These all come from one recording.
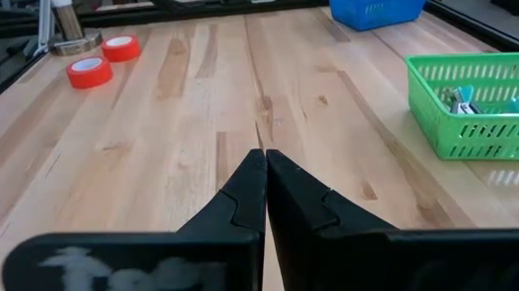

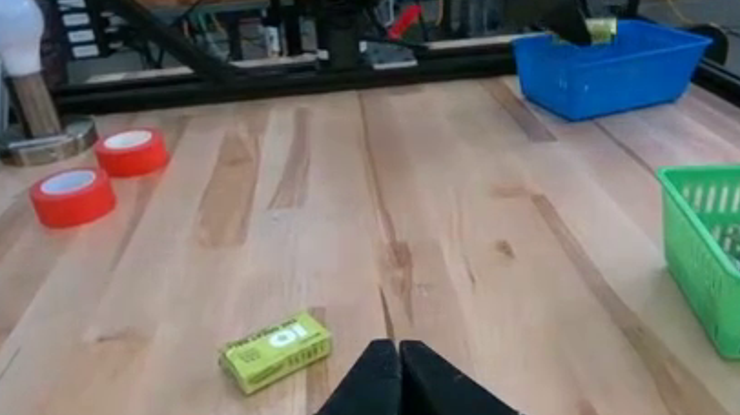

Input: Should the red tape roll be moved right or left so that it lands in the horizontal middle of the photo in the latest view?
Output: Right
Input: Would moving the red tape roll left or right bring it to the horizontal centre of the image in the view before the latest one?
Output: Right
